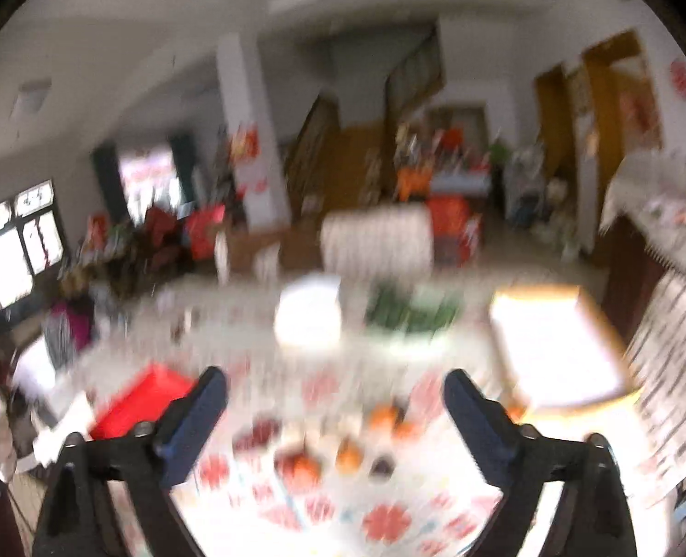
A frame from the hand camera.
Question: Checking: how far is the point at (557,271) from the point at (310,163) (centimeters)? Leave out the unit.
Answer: 353.5

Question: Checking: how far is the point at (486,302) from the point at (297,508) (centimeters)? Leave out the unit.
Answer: 55.6

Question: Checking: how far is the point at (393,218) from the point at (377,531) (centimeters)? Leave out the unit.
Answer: 96.5

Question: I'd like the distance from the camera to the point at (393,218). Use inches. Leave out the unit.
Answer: 40.4

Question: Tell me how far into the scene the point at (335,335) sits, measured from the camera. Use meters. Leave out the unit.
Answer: 0.578

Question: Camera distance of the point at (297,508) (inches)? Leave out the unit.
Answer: 9.9

